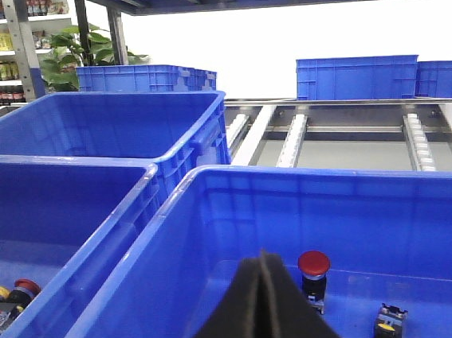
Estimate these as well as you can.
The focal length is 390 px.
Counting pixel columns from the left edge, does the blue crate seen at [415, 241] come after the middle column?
Yes

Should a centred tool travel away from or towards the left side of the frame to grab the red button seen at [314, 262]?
Away from

